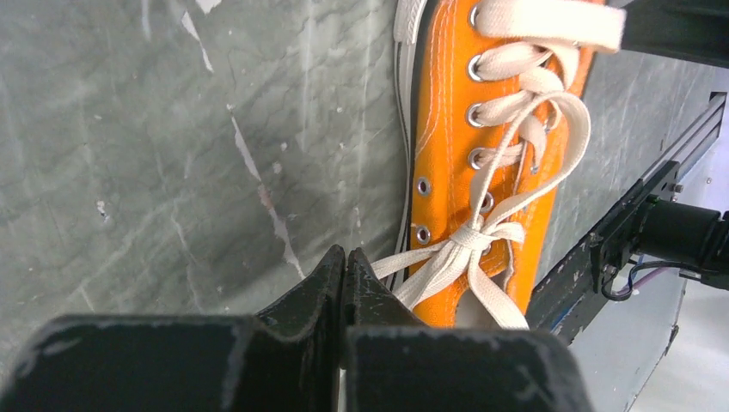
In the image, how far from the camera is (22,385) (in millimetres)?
31

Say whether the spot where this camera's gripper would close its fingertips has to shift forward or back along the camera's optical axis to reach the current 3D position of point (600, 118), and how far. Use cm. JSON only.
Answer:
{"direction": "forward", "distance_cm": 15.5}

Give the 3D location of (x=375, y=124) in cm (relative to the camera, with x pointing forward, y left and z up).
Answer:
(16.8, -0.5, 3.8)

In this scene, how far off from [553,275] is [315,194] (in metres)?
0.261

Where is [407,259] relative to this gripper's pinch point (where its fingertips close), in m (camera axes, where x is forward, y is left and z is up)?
(0.008, -0.025, -0.004)

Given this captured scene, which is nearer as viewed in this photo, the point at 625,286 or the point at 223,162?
the point at 223,162

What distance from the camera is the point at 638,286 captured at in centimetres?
46.8

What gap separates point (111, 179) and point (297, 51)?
0.252ft

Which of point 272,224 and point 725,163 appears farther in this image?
point 725,163

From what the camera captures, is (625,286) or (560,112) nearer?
(560,112)

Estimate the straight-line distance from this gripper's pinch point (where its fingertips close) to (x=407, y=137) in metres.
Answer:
0.061

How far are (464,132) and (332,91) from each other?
0.184ft

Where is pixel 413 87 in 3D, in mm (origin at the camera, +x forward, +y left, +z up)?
(155, -21, 51)

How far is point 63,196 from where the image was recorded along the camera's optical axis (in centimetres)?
10.7

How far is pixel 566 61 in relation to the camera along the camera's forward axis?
14.1 cm

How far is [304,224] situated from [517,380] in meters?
0.134

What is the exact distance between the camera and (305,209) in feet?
0.518

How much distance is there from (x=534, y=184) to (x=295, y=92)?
0.336 feet

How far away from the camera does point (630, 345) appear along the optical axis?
1.881ft

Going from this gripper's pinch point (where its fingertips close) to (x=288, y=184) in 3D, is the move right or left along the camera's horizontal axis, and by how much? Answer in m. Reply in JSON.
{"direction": "left", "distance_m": 0.024}

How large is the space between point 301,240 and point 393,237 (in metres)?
0.054

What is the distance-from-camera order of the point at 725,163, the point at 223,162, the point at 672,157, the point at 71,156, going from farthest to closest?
the point at 725,163, the point at 672,157, the point at 223,162, the point at 71,156

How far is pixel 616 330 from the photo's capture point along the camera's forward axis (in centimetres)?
49.7

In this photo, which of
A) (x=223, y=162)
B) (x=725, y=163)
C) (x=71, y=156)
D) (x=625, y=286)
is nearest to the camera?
(x=71, y=156)

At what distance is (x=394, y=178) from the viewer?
184 mm

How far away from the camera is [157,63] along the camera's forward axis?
0.112 m

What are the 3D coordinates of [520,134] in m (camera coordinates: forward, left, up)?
(0.147, -0.063, 0.030)
